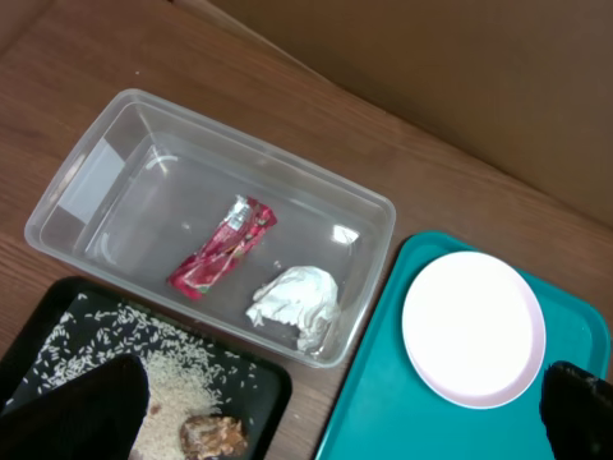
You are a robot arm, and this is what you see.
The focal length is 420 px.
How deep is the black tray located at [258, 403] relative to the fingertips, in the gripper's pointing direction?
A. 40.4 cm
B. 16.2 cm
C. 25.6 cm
C
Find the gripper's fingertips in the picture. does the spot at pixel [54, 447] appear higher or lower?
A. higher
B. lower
B
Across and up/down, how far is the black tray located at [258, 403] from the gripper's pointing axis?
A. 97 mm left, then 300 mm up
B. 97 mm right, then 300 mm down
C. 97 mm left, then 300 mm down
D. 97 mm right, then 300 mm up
C
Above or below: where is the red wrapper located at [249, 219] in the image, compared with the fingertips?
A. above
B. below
A
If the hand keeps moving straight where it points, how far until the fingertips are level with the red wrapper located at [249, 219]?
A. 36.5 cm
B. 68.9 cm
A
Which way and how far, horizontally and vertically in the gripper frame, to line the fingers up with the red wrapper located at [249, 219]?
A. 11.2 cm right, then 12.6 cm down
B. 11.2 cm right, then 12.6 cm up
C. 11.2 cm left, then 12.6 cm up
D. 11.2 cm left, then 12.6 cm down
D
